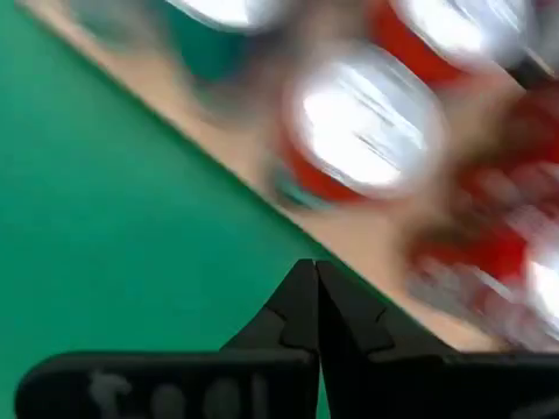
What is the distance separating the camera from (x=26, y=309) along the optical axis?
26.3 centimetres

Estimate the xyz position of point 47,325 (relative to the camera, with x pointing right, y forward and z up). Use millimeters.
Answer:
(-164, 265, -82)

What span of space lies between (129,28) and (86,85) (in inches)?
2.51

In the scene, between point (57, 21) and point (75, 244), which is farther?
point (75, 244)

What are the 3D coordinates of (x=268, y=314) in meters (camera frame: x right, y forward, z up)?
(-0.002, 0.071, -0.020)

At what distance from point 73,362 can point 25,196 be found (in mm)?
283

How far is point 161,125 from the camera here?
28.5 cm

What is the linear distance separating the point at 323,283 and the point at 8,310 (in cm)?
26.9

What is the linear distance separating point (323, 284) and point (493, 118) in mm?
255

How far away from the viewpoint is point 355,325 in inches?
2.69

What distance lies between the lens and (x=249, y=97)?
251 mm

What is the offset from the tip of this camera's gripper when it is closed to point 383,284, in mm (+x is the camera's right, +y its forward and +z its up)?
(62, 153, -33)

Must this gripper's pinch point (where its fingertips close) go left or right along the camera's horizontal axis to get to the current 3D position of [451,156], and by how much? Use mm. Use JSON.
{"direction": "right", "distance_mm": 114}

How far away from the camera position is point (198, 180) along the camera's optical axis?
0.942 feet

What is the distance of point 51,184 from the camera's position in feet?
0.882

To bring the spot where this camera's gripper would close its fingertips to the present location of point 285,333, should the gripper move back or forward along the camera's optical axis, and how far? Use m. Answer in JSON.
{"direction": "back", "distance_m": 0.045}

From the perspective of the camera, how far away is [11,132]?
0.265m

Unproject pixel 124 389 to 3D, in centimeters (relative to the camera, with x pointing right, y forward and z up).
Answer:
(-1.4, 3.4, -1.6)

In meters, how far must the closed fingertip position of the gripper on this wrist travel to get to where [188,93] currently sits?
0.179

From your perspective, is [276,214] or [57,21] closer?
[57,21]

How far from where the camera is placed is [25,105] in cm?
26.8

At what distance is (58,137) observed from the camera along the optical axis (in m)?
0.271

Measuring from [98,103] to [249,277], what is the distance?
0.171 meters

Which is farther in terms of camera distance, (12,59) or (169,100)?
(12,59)
